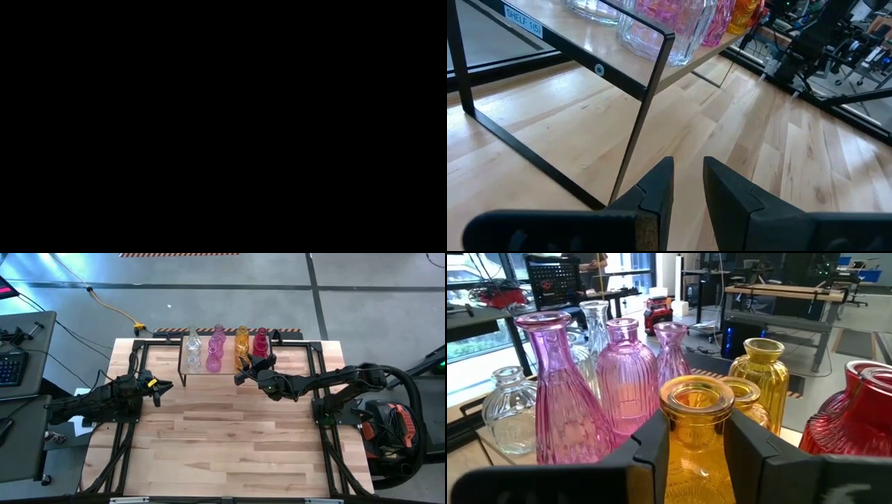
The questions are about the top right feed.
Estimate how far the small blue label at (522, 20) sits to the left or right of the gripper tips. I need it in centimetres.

11.1 centimetres to the left.

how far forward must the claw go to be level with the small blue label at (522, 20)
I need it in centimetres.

7.0 centimetres.

